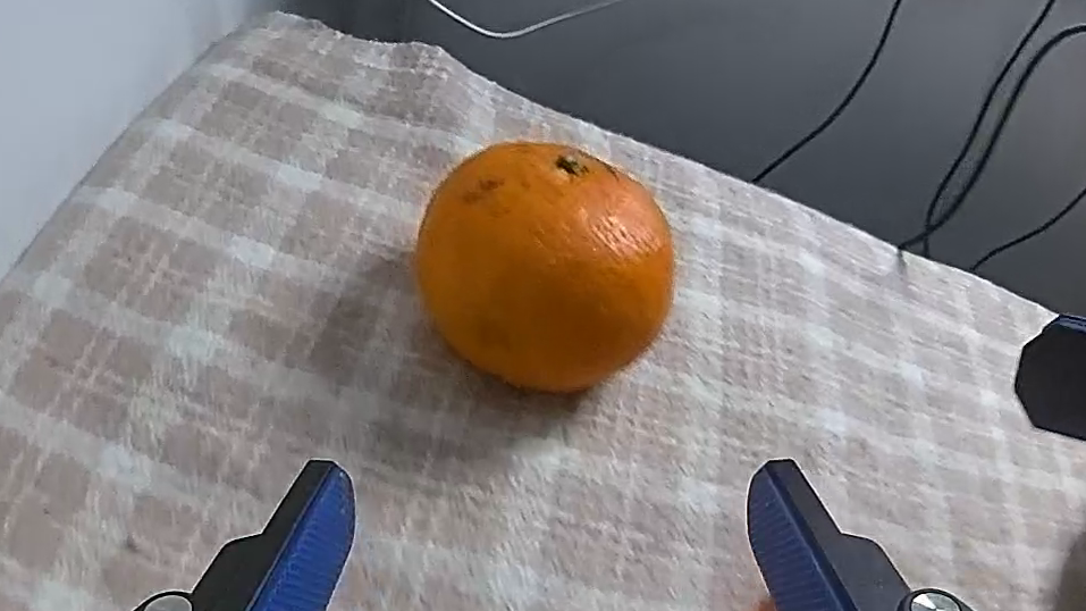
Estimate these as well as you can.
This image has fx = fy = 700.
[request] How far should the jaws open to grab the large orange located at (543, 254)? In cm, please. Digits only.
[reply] 6.9
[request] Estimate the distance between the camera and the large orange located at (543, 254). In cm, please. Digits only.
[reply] 16.7
